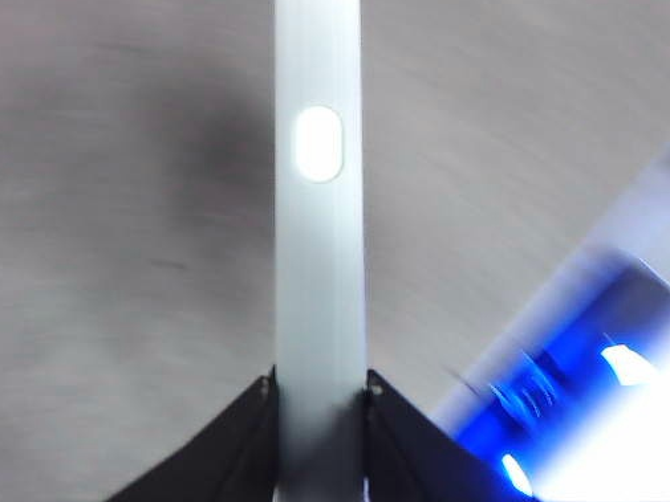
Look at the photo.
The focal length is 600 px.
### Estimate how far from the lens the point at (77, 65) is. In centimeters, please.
32.9 centimeters.

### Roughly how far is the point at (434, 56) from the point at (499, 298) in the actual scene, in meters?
0.131 meters.

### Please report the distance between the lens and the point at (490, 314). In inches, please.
11.9 inches.

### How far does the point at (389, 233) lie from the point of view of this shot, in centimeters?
30.9 centimeters.

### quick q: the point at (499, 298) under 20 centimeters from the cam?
Nope.

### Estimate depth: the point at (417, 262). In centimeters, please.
30.6 centimeters.

